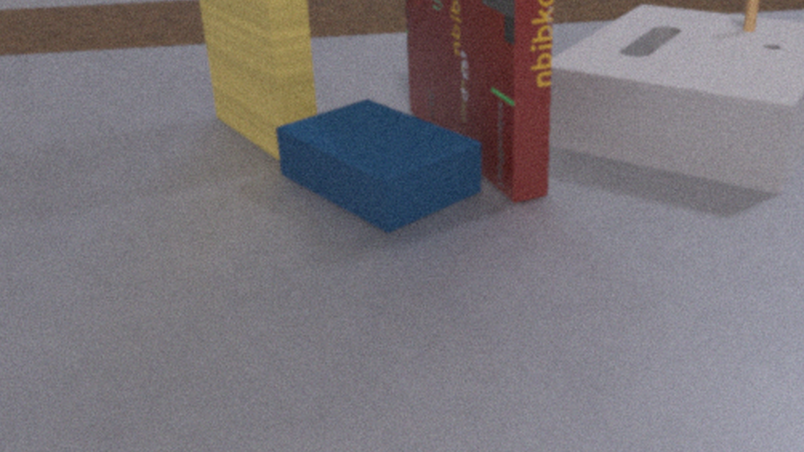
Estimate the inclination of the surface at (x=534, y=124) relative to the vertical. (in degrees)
0 degrees
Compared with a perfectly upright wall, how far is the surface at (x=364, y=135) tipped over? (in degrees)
90 degrees
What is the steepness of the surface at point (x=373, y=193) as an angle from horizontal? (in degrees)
90 degrees
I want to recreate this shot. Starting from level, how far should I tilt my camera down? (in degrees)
29 degrees
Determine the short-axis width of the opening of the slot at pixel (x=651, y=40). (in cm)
1.3cm
